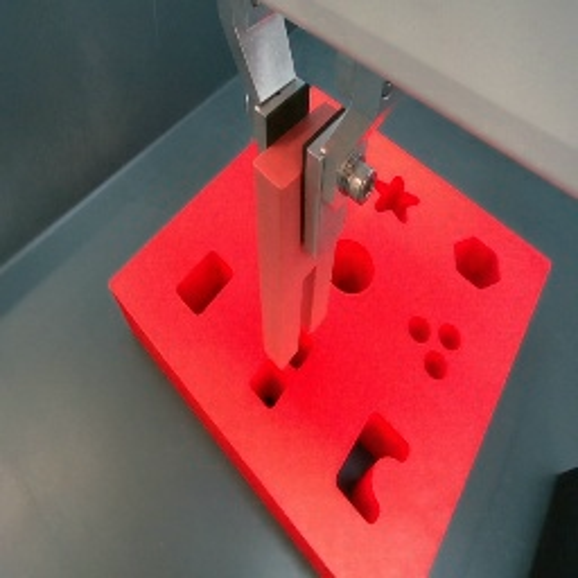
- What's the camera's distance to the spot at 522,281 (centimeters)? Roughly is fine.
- Roughly 25 cm from the viewpoint.
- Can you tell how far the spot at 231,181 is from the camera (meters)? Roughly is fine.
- It's roughly 0.28 m from the lens.
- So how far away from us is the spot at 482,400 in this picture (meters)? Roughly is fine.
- Roughly 0.21 m.
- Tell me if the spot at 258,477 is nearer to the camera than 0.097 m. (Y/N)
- N.
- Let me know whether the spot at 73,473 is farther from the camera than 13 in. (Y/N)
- N.
